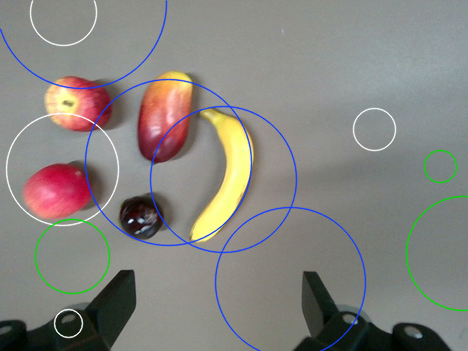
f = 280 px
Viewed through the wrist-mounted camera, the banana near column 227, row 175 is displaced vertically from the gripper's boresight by 0.05 metres up.
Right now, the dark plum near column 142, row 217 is 0.24 metres from the gripper tips.
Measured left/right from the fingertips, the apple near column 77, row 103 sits 0.18 metres left.
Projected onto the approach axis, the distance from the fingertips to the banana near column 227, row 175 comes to 0.22 metres.
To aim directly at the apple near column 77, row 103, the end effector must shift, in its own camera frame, up.
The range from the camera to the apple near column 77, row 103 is 0.34 metres.
